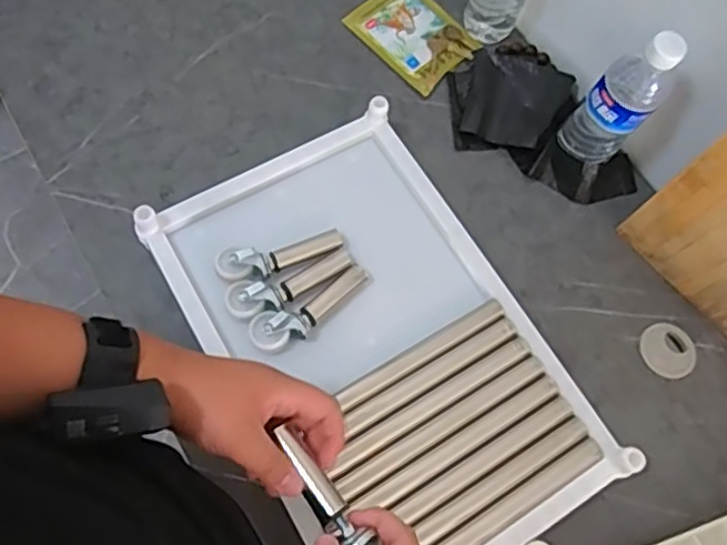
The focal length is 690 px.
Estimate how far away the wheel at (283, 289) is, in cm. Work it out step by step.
Edges: (226, 306), (353, 263)
Actual span ~ 13.5 cm
Apparent span = sqrt((353 - 226)**2 + (306 - 263)**2) = 134 px
Distance from the camera = focal length * actual span / apparent span = 690 * 13.5 / 134 = 69.5 cm
